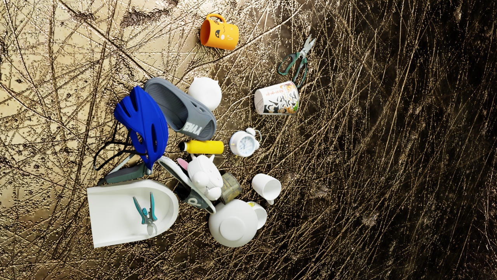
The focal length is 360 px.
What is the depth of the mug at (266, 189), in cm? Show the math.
Edge pixels: (255, 175), (278, 196)
Actual size across the line of sight: about 11.4 cm
Size in pixels = sqrt((278 - 255)^2 + (196 - 175)^2) = 31 px
Depth = focal length * actual size / size in pixels = 360 * 11.4 / 31 = 132.4 cm
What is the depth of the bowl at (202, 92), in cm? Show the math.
Edge pixels: (192, 80), (221, 100)
Actual size across the line of sight: about 11.0 cm
Size in pixels = sqrt((221 - 192)^2 + (100 - 80)^2) = 35 px
Depth = focal length * actual size / size in pixels = 360 * 11.0 / 35 = 113.1 cm
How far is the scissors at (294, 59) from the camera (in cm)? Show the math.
Edge pixels: (310, 35), (280, 74)
Actual size across the line of sight: about 18.2 cm
Size in pixels = sqrt((310 - 280)^2 + (74 - 35)^2) = 49 px
Depth = focal length * actual size / size in pixels = 360 * 18.2 / 49 = 133.7 cm
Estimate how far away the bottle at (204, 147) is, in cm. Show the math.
Edge pixels: (178, 146), (223, 147)
Actual size across the line of sight: about 14.8 cm
Size in pixels = sqrt((223 - 178)^2 + (147 - 146)^2) = 45 px
Depth = focal length * actual size / size in pixels = 360 * 14.8 / 45 = 118.4 cm
